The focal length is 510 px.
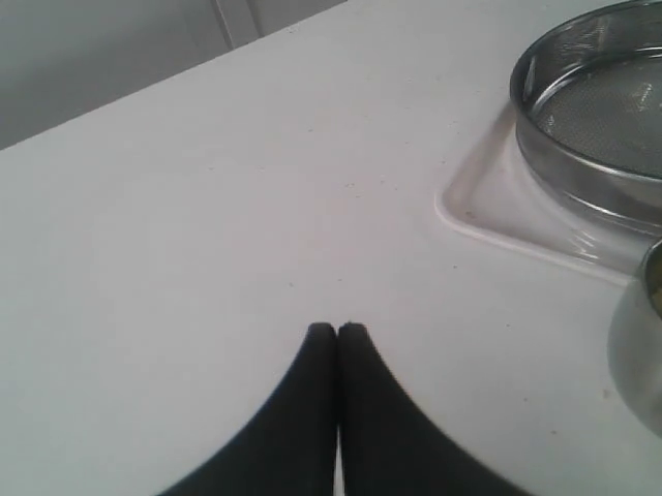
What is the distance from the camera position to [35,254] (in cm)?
39.4

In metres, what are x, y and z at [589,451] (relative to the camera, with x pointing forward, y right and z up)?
(0.221, 0.112, -0.097)

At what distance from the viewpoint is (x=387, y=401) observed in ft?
0.269

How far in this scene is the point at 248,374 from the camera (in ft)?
0.927

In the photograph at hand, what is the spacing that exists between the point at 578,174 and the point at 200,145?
30.4 cm

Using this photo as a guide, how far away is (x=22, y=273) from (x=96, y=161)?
12.7 centimetres

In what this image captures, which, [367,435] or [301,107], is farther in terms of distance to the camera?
[301,107]

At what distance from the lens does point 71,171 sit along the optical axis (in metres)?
0.466

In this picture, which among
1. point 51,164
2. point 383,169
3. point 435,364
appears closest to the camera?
point 435,364

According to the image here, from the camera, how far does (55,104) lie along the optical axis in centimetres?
89.4

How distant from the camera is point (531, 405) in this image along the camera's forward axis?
9.39 inches

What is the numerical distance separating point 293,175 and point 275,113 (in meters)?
0.094

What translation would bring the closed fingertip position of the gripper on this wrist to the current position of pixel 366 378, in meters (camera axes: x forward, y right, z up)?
(-0.031, 0.005, 0.005)

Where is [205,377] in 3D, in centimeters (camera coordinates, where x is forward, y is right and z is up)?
(28.7, -7.0, -8.6)

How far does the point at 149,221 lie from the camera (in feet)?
1.281

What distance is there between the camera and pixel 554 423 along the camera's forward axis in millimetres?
231

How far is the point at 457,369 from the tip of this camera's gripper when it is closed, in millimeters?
157

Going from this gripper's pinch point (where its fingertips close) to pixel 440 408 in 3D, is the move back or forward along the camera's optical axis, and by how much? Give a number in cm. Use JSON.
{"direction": "forward", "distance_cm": 12.7}

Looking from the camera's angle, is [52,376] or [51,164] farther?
[51,164]

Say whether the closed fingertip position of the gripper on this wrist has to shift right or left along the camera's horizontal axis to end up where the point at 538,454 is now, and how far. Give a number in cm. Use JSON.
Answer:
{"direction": "right", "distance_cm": 9.0}

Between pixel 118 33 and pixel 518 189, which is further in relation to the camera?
pixel 118 33

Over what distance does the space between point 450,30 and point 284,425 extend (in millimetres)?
487

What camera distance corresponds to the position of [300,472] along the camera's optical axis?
63 mm

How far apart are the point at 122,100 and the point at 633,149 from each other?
0.470m

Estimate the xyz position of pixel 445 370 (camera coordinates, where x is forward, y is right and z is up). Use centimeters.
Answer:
(25.8, 5.9, -7.4)

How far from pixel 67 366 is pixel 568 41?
1.319 feet

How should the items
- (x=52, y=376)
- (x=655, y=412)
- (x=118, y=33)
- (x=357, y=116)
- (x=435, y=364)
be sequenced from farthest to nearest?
(x=118, y=33)
(x=357, y=116)
(x=52, y=376)
(x=435, y=364)
(x=655, y=412)
